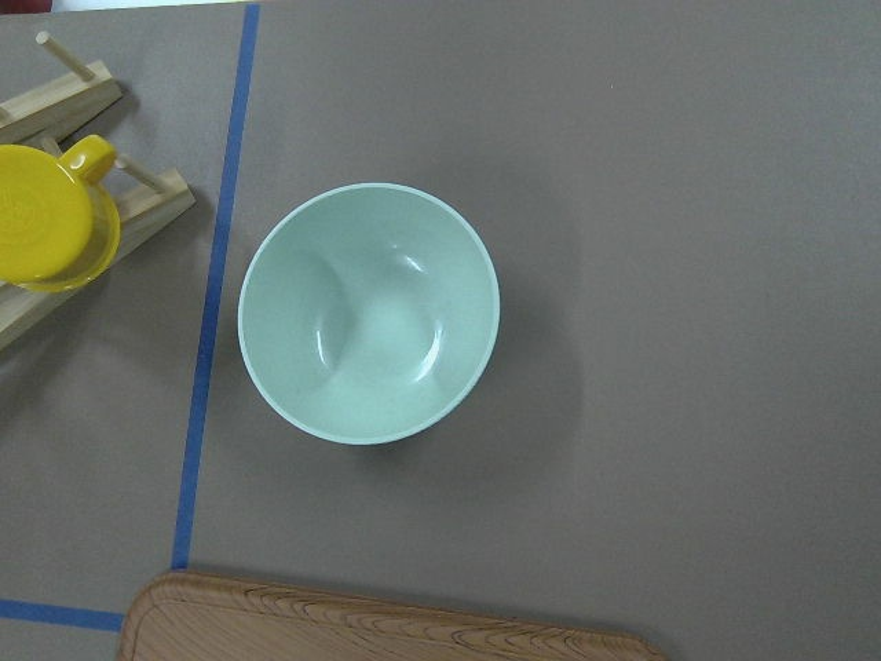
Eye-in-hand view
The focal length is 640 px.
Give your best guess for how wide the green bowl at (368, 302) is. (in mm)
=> The green bowl at (368, 302) measures 133 mm across.
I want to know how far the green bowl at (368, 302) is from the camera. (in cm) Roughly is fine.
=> The green bowl at (368, 302) sits 37 cm from the camera.
